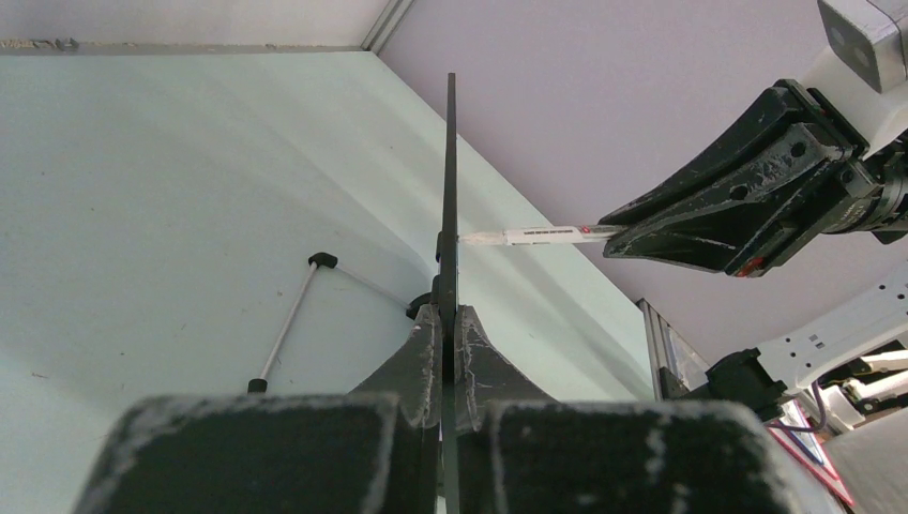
Prompt: Is the target, the marker at 588,232, left or right of where the fingers are? Answer in a sentence.
Response: Relative to the end effector, the marker at 588,232 falls on the right.

Prompt: How far is it, along the gripper's heading, from the fingertips to the marker at 588,232? In cm, please. Answer in a sentence.
Response: In the pointing direction, the distance still to close between the jaws and the marker at 588,232 is 11.8 centimetres.

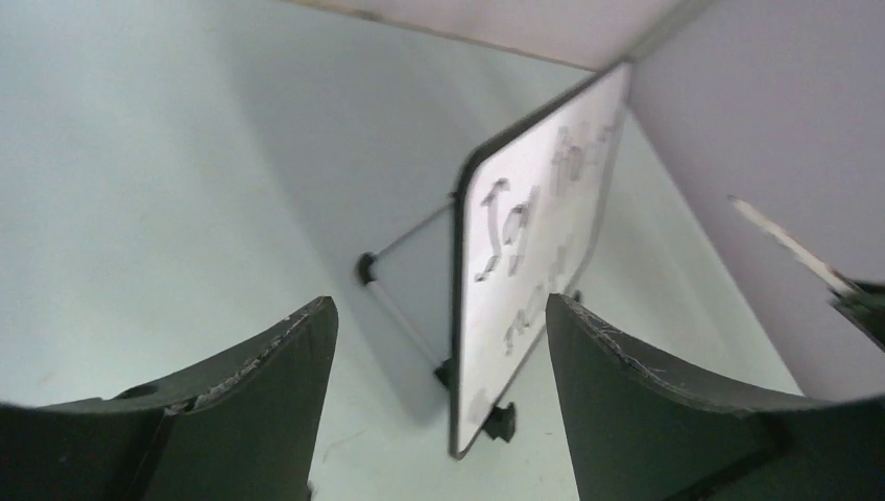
Prompt: Is the target, the whiteboard at 535,174, left or right of where the fingers are? Answer in a sentence.
Response: Relative to the end effector, the whiteboard at 535,174 falls on the right.

Prompt: How far is it, along the gripper's heading, from the fingertips to the thin white marker? In cm, please. Answer in a sentence.
Response: In the pointing direction, the distance still to close between the jaws and the thin white marker is 9.2 centimetres.

